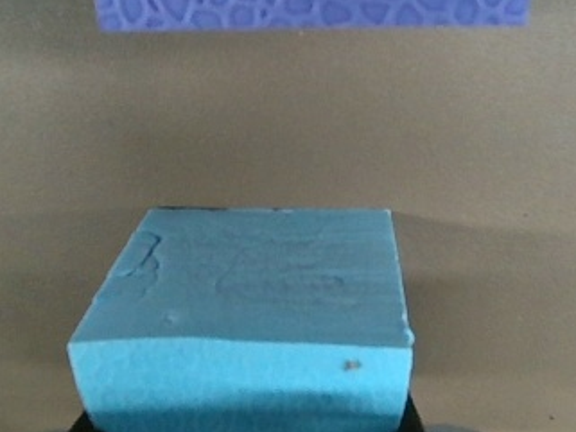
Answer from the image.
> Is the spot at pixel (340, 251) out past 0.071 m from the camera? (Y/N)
Y
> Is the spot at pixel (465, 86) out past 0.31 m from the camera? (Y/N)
N
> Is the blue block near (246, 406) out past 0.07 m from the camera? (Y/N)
Y
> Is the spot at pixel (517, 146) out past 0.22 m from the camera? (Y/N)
N
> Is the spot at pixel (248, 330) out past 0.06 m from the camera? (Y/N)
Y
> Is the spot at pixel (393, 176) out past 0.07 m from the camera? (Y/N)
Y
